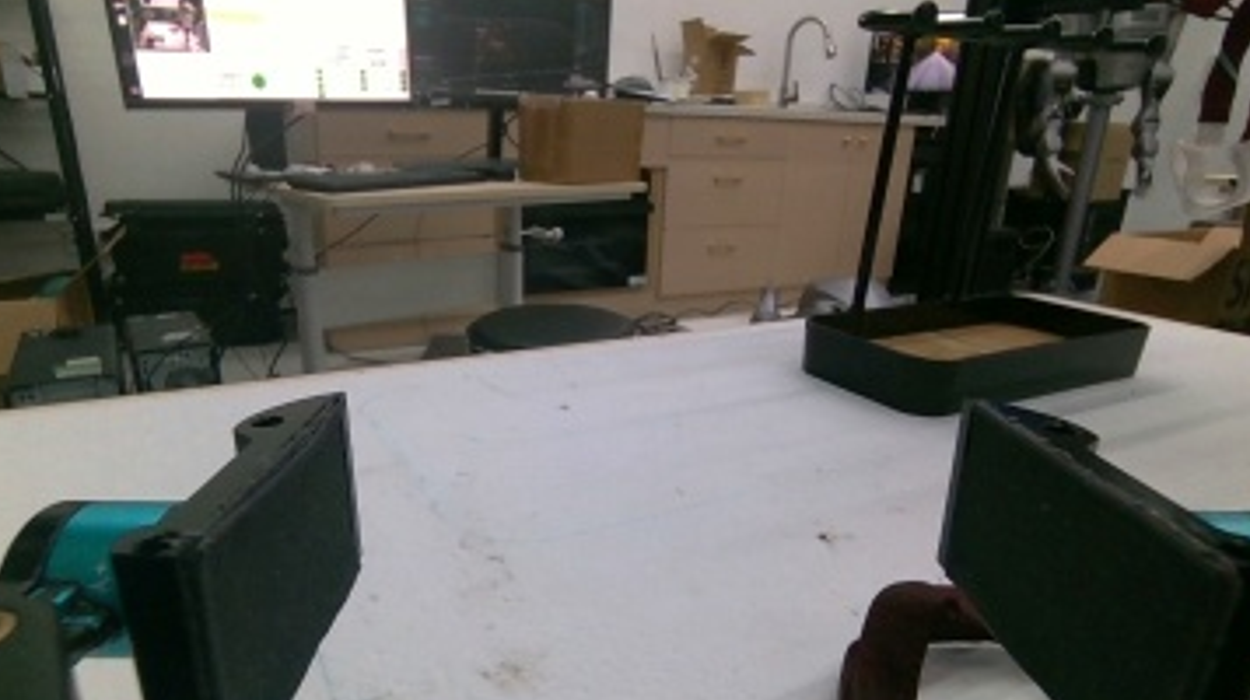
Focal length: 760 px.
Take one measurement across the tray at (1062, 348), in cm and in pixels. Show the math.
Actual span ≈ 20.0 cm
Opposite edges: (811, 373), (1145, 336)
Span in pixels = √((1145 − 811)² + (373 − 336)²) = 336 px
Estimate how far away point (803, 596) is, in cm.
23.5
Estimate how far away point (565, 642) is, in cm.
21.2
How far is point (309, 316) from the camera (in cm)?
178.3
